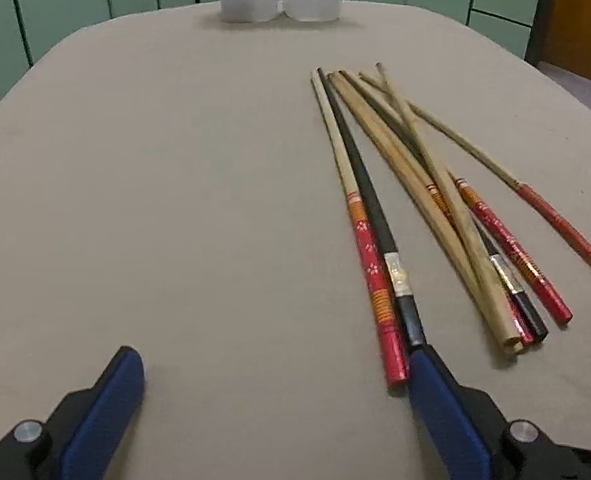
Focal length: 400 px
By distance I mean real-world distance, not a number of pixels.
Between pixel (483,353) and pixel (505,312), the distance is 1.7 centimetres.
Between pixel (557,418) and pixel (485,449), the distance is 6.7 centimetres.
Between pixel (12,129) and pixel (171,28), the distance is 24.4 centimetres.
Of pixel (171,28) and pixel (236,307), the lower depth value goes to pixel (236,307).
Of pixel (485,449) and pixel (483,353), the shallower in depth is pixel (485,449).
